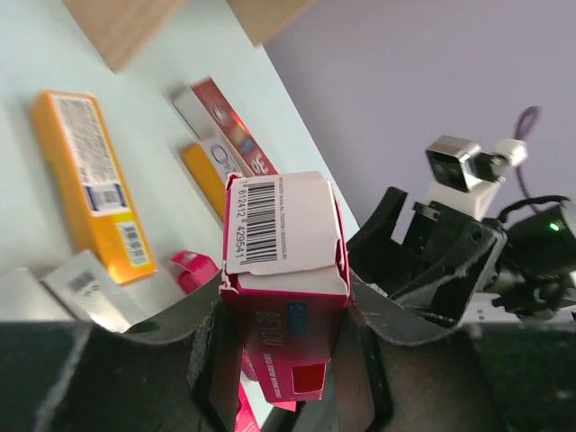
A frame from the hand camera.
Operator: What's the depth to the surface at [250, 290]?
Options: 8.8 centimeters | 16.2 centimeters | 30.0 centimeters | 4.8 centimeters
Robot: 8.8 centimeters
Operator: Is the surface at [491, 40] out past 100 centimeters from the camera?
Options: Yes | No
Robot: No
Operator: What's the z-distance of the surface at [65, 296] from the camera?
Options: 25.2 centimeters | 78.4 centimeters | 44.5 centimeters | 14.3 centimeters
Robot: 25.2 centimeters
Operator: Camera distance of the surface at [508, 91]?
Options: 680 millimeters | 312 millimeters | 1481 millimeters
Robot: 680 millimeters
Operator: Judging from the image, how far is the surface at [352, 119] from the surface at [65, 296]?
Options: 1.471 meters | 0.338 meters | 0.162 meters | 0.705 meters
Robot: 0.705 meters
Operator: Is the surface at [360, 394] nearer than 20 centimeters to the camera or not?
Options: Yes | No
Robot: Yes
